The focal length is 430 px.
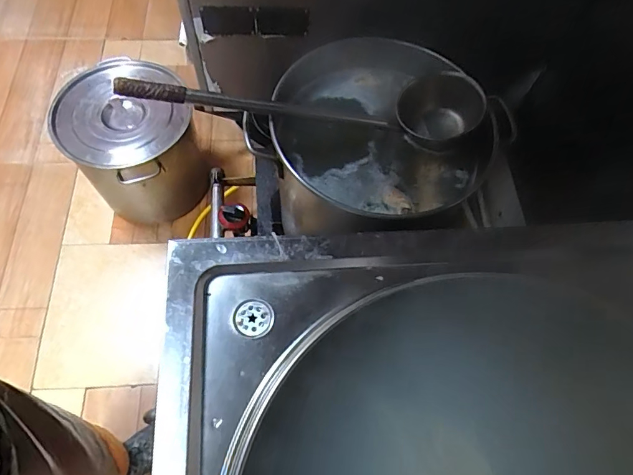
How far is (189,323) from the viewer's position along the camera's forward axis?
0.472 m

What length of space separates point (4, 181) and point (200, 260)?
1418mm

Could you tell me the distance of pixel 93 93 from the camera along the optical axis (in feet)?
4.087

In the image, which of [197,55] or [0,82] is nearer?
[197,55]

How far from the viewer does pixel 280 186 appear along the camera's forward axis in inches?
40.64

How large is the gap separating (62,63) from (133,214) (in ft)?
2.770

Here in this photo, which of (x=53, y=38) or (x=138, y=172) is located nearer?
(x=138, y=172)

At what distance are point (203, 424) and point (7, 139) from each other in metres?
1.694

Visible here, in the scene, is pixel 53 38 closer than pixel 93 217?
No

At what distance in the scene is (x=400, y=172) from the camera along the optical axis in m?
0.761

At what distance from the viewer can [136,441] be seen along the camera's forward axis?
111.4cm

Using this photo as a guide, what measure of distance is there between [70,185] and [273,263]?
1349 mm

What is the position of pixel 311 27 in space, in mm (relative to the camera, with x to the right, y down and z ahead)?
(-10, -447, 919)

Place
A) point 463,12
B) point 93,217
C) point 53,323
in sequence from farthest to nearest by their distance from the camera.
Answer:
1. point 93,217
2. point 53,323
3. point 463,12

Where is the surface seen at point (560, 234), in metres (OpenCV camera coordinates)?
(0.307, -0.004, 0.543)

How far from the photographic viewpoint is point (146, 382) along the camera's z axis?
1259 millimetres

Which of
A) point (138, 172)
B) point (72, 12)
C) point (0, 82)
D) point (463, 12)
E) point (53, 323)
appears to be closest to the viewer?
point (463, 12)

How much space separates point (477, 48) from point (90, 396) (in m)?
1.348

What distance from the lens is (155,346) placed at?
131.0cm

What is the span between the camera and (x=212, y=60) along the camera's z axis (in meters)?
0.941

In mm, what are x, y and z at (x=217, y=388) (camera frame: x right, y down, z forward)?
(-104, 159, 454)

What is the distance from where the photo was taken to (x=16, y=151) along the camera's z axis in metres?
1.607

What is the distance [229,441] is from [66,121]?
3.604 ft
